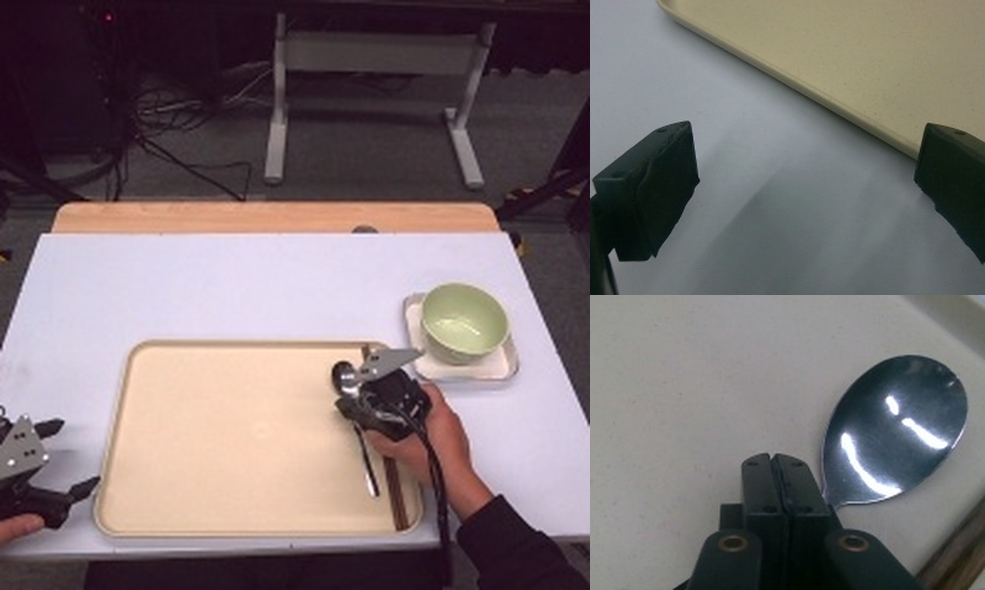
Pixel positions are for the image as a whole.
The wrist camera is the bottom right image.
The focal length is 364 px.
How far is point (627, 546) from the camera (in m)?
0.109
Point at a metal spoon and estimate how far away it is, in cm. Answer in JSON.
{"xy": [897, 432], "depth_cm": 11.3}
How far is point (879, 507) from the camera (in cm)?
11.2
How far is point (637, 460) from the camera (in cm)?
12.0
